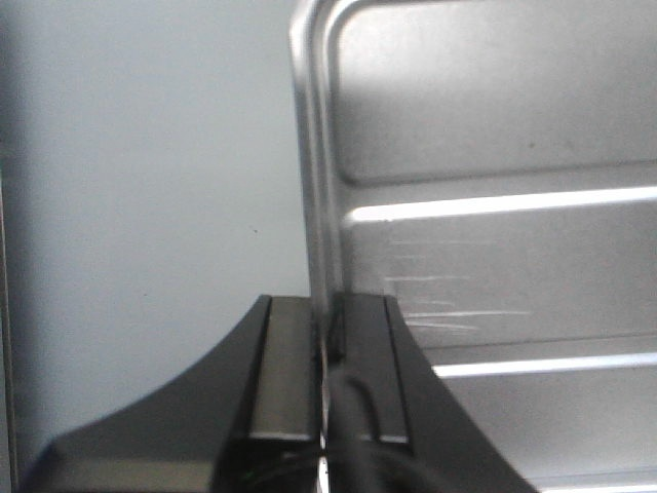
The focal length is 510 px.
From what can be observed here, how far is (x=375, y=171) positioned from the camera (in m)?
0.12

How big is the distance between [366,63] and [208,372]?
2.93 inches

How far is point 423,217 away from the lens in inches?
5.01

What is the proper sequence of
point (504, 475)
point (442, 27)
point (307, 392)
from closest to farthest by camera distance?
point (504, 475), point (307, 392), point (442, 27)

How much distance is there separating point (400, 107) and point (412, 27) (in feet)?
0.06

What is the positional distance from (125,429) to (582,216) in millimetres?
112

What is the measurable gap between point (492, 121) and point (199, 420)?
9.1 cm

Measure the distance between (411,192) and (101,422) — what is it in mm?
86

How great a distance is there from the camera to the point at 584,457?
13.8cm

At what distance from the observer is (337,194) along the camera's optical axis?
0.406 feet

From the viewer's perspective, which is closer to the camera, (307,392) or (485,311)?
(307,392)

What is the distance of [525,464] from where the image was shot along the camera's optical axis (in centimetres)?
13.9

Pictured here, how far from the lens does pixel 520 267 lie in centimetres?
12.9

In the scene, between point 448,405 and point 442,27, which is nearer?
point 448,405

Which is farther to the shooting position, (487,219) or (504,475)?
(487,219)

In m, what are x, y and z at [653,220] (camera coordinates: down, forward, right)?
(-0.001, 0.127, 0.084)

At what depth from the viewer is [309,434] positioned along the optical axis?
7.7cm

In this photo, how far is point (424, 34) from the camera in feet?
0.37

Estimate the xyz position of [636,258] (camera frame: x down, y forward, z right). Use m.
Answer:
(0.009, 0.128, 0.080)

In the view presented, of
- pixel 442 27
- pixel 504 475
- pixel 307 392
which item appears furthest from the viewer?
pixel 442 27

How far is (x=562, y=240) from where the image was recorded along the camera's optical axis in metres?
0.13

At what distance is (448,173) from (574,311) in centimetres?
5.0

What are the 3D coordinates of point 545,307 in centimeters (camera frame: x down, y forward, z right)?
(2.2, 13.2, 5.9)
